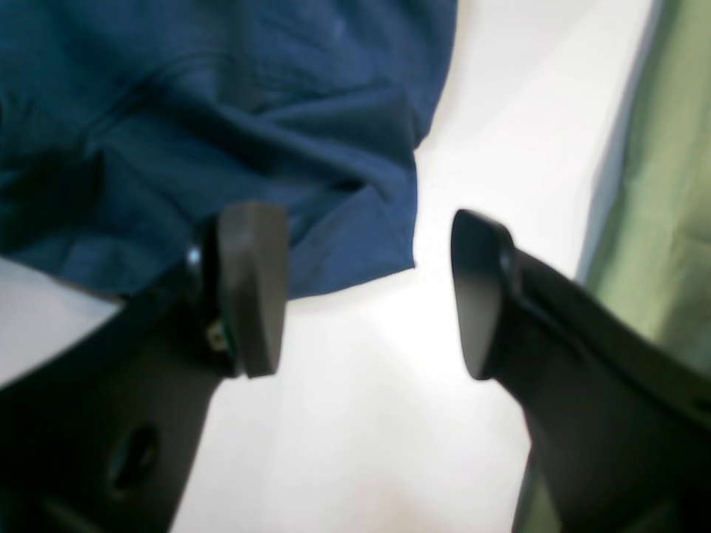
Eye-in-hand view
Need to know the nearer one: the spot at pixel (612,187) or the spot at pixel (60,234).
The spot at pixel (60,234).
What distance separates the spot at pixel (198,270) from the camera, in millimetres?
81 mm.
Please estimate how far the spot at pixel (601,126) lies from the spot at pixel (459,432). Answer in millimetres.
192 mm.
